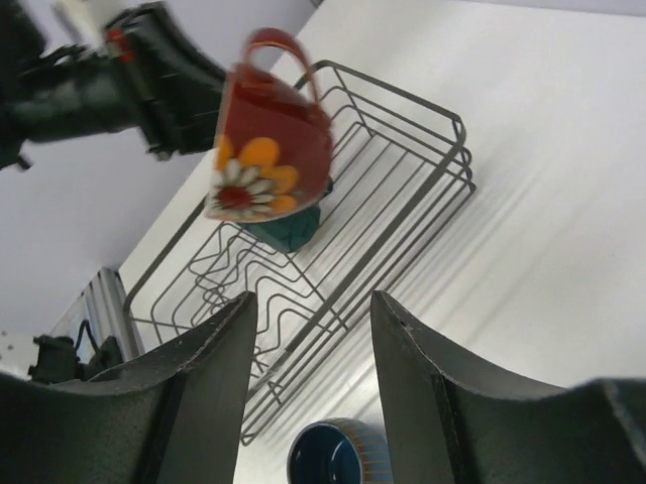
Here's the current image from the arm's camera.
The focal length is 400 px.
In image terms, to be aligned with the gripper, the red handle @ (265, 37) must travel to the right.
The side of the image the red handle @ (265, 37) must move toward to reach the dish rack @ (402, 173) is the right.
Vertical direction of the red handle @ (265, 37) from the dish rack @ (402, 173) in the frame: up
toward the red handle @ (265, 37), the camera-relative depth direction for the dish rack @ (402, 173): closer
